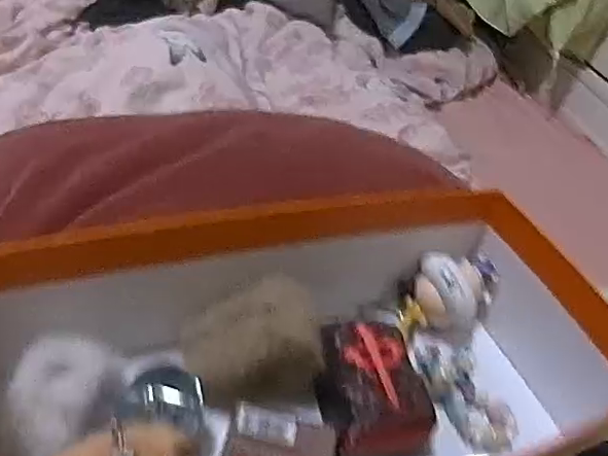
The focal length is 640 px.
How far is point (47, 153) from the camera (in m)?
0.383
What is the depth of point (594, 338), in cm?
23.5
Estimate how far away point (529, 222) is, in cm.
26.3
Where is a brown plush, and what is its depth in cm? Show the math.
Location: (255, 346)
Edge pixels: (183, 354), (318, 332)
Size in the image = √((318 − 183)² + (354 − 332)²) = 137 px
Actual size ≈ 5.3 cm
Depth = focal length × actual size / size in the image = 640 × 5.3 / 137 = 24.8 cm
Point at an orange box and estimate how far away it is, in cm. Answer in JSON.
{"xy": [575, 375], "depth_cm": 24.7}
